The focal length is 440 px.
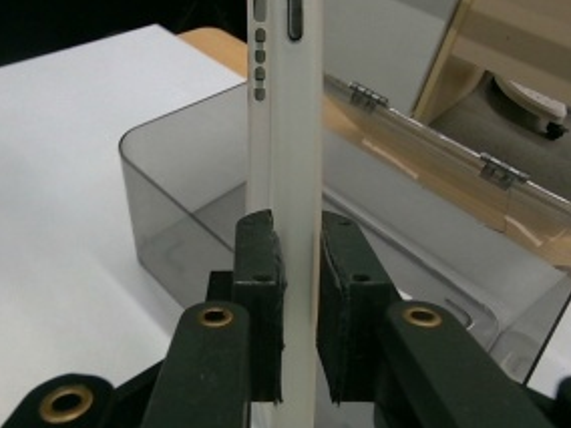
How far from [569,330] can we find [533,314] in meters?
0.089

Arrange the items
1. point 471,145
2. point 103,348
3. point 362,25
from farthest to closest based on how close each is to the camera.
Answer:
1. point 471,145
2. point 362,25
3. point 103,348

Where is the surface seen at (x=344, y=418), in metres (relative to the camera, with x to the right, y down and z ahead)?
(0.027, 0.096, 0.204)

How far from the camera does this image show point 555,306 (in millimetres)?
221

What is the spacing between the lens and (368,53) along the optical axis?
1496mm

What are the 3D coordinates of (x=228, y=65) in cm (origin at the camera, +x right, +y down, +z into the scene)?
(-7.3, -18.9, 55.2)

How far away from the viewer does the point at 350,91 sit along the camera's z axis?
322mm

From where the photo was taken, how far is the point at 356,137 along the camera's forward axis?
13.20 inches

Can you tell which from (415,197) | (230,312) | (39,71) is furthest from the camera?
(39,71)

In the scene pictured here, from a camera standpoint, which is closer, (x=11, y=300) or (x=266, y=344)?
(x=266, y=344)

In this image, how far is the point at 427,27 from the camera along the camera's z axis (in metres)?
1.334

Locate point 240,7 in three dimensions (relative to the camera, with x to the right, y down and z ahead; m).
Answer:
(-0.156, -0.707, 1.491)

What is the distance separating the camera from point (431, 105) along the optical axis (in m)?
1.534

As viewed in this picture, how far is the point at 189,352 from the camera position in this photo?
2.38 inches

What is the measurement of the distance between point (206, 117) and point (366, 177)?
0.456ft

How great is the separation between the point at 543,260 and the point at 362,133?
14.4 centimetres

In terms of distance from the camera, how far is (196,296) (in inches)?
10.05

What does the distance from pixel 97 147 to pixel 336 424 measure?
30.3 centimetres

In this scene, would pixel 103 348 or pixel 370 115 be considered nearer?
pixel 103 348

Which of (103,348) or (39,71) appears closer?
(103,348)

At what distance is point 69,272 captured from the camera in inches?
11.31

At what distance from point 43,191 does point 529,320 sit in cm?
34.9

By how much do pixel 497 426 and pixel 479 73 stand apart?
1980 mm
